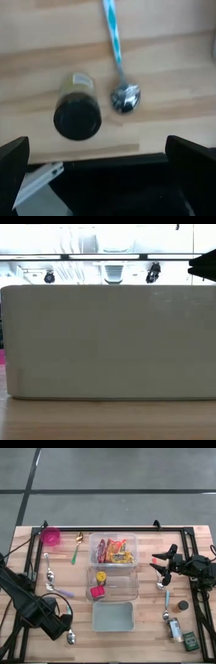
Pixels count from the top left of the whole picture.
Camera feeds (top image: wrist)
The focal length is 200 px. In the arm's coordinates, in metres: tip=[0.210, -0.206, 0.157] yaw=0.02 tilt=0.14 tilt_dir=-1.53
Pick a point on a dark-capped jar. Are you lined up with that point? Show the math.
Dark-capped jar: pixel (78, 113)
Going straight down, the gripper lands at: (87, 64)
Offset right in the picture ~ -0.012 m
Offset up in the picture ~ -0.016 m
Picture right, in the arm's axes = (cos(yaw), sin(yaw)) = (cos(0.02), sin(0.02)) = (1.000, 0.020)
Picture up, in the arm's axes = (-sin(yaw), cos(yaw)) = (-0.020, 1.000)
Move = offset right * picture right + offset up * picture up = -0.012 * (1.000, 0.020) + (-0.016) * (-0.020, 1.000) = (-0.012, -0.016) m
New position = tip + move = (0.210, -0.206) + (-0.012, -0.016) = (0.198, -0.222) m
Length of the move = sqrt((-0.012)**2 + (-0.016)**2) = 0.02000 m
Lined up (within 0.02 m)? 0.02000 >= 0.02, so no
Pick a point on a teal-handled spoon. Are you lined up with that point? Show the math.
Teal-handled spoon: pixel (125, 98)
Going straight down, the gripper lands at: (87, 64)
Offset right in the picture ~ 0.053 m
Offset up in the picture ~ -0.046 m
Picture right, in the arm's axes = (cos(yaw), sin(yaw)) = (cos(0.02), sin(0.02)) = (1.000, 0.020)
Picture up, in the arm's axes = (-sin(yaw), cos(yaw)) = (-0.020, 1.000)
Move = offset right * picture right + offset up * picture up = 0.053 * (1.000, 0.020) + (-0.046) * (-0.020, 1.000) = (0.054, -0.045) m
New position = tip + move = (0.210, -0.206) + (0.054, -0.045) = (0.264, -0.251) m
Length of the move = sqrt(0.054**2 + (-0.045)**2) = 0.070 m
Lined up (within 0.02 m)? 0.070 >= 0.02, so no
